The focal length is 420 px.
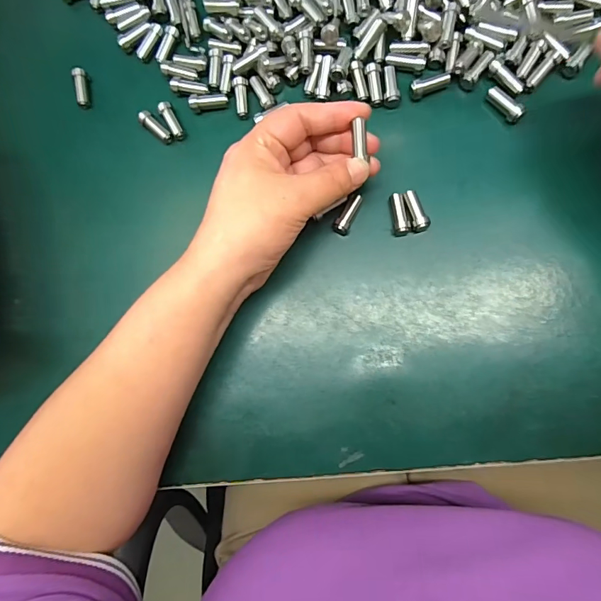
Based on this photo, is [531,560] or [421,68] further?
[421,68]

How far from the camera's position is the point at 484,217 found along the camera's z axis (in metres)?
0.274

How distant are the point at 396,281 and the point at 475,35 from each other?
0.560 ft

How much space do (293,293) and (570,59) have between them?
0.770 feet

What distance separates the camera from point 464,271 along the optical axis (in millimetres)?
269

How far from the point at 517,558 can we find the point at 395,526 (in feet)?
0.207

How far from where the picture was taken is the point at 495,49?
0.913 ft

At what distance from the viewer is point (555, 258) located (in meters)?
0.263

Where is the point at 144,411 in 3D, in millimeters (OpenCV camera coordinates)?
(-86, 61, 231)

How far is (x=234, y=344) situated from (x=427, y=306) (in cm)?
12.7

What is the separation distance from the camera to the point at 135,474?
0.242m

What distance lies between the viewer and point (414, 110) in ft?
0.945

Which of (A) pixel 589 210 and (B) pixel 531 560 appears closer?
(B) pixel 531 560

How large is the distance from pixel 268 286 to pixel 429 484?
26.0 cm

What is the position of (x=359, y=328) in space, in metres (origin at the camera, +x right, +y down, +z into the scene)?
(0.038, 0.018, 0.272)

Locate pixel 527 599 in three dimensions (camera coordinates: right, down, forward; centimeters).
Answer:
(10.4, 13.7, 19.2)

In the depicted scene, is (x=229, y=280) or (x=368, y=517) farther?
(x=368, y=517)

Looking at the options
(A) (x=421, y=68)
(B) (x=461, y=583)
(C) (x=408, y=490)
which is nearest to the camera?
(B) (x=461, y=583)

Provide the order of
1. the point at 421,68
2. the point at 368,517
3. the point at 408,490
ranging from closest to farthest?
the point at 368,517
the point at 421,68
the point at 408,490

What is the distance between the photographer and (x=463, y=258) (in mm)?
270

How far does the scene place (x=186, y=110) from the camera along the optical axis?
30.3 cm

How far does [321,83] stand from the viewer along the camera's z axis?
0.285 meters

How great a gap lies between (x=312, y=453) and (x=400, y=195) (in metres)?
0.174
